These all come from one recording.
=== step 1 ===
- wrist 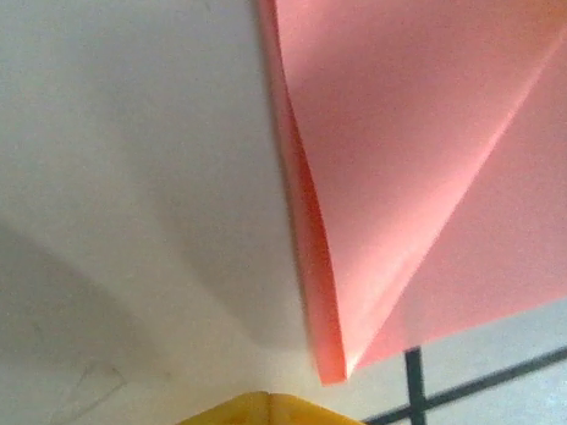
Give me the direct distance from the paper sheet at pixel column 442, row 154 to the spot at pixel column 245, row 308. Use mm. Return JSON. {"estimate_mm": 47}
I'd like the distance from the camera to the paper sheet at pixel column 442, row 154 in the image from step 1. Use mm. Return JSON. {"estimate_mm": 94}
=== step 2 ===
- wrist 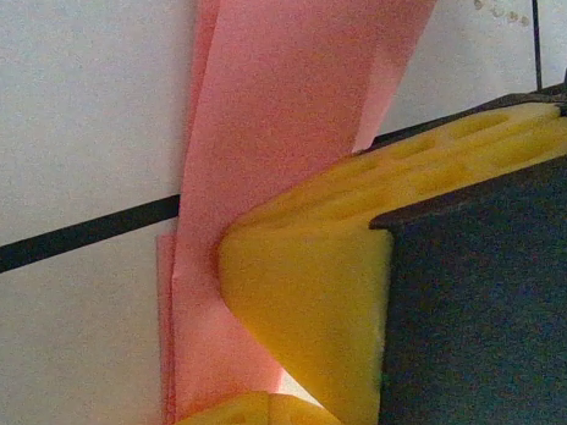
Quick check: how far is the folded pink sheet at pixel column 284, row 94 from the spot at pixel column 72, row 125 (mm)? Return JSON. {"estimate_mm": 43}
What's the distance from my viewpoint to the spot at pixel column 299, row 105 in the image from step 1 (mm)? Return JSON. {"estimate_mm": 83}
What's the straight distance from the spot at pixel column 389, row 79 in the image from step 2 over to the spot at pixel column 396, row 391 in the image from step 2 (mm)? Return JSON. {"estimate_mm": 77}
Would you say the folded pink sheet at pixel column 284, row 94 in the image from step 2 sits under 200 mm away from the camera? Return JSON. {"estimate": true}
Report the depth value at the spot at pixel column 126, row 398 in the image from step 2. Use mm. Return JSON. {"estimate_mm": 85}
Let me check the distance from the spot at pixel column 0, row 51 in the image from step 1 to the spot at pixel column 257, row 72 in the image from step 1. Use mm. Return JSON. {"estimate_mm": 38}
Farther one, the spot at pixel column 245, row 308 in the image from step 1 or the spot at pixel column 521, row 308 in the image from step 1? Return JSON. {"estimate": "spot at pixel column 521, row 308 in the image from step 1"}
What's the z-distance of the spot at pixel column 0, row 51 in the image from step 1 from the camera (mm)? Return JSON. {"estimate_mm": 68}
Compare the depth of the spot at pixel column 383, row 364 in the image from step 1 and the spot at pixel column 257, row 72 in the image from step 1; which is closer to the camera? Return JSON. {"estimate": "spot at pixel column 257, row 72 in the image from step 1"}
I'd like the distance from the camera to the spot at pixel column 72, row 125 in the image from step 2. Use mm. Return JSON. {"estimate_mm": 78}
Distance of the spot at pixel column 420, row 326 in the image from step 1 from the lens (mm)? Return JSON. {"estimate_mm": 103}
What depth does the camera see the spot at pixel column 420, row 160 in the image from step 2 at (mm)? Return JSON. {"estimate_mm": 88}
